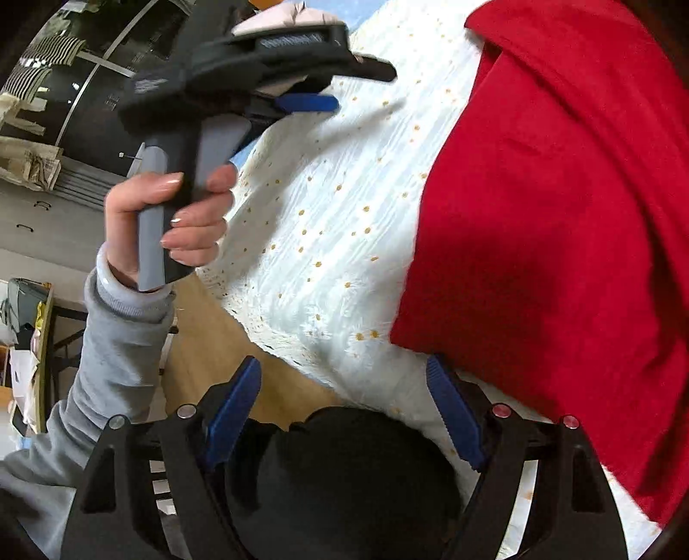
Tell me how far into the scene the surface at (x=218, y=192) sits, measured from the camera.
14.5 cm
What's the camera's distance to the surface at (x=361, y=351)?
15.7 cm
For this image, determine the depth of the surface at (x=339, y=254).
19.2 cm
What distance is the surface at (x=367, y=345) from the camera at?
15.6 cm
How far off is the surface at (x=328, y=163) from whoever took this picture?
22.4 cm
